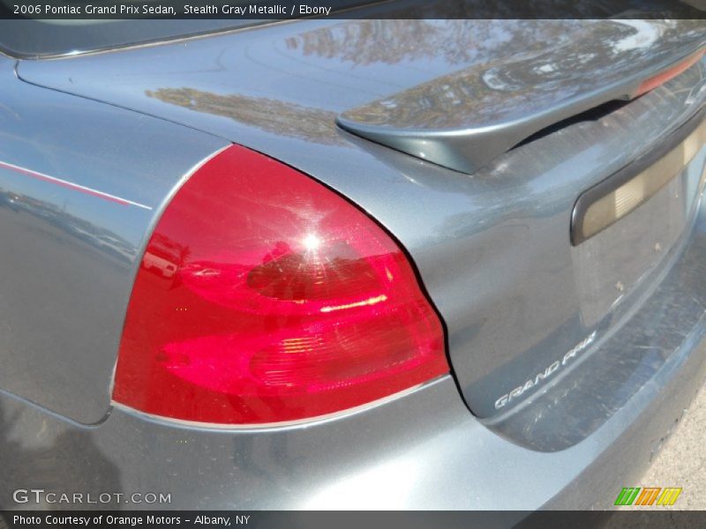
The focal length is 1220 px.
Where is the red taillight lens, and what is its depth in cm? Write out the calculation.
Pixel: (269, 304)
Edge pixels: (131, 296), (433, 312)
Size in pixels = sqrt((433 - 131)^2 + (312 - 296)^2) = 302 px
Physical size ≈ 36.0 cm
Depth = focal length * physical size / size in pixels = 1220 * 36.0 / 302 = 145.4 cm
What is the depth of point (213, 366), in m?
1.461
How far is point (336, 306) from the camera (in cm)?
144.6
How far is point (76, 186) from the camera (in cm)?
155.8
